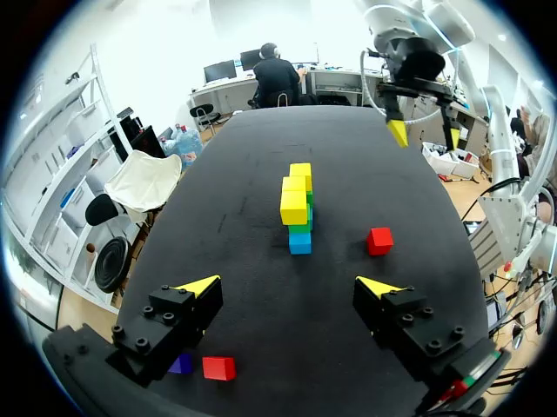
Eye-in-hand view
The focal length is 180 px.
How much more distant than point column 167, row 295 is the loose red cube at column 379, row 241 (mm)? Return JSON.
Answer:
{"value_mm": 172}
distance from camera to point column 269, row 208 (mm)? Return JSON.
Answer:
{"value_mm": 337}
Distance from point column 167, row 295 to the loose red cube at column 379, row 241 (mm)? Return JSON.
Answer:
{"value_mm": 252}
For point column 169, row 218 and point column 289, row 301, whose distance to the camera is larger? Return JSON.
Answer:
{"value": "point column 169, row 218"}
